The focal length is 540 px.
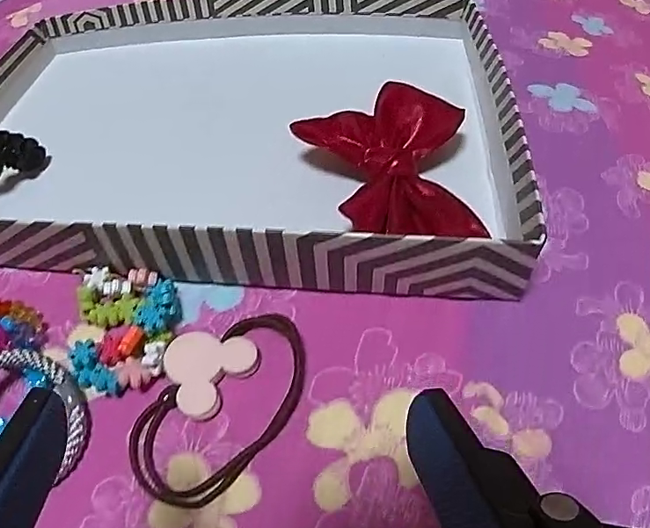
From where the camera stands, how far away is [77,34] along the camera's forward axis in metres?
0.37

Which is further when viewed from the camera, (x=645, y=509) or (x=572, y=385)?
(x=572, y=385)

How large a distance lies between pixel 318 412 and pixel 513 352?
0.08 metres

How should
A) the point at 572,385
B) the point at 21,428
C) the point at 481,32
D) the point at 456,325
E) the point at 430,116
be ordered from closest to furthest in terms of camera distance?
the point at 21,428 → the point at 572,385 → the point at 456,325 → the point at 430,116 → the point at 481,32

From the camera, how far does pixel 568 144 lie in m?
0.28

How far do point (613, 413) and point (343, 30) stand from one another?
29.6cm

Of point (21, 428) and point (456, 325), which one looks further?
point (456, 325)

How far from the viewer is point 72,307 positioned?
0.22 meters

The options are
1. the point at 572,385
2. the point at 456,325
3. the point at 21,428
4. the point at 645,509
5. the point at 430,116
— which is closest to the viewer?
the point at 21,428

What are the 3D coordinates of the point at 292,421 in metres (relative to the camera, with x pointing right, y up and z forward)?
(-0.011, -0.056, 0.189)

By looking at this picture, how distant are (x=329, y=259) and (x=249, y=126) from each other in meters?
0.13

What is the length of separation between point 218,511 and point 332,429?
0.161ft

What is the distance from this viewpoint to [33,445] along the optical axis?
8.5cm

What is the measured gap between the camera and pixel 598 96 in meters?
0.32

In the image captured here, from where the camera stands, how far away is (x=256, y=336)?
213 millimetres

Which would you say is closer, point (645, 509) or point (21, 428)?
point (21, 428)

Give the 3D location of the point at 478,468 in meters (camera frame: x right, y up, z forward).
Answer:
(0.028, -0.035, 0.088)

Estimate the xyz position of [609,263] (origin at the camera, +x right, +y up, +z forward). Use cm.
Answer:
(13.4, 0.0, 22.9)

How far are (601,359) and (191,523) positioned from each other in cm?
16.7

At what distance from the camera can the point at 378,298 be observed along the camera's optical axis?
8.73 inches

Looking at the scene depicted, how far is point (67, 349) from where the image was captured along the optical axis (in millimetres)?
209

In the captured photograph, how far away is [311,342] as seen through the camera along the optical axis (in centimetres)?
21.0

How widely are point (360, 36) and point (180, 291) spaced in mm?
232
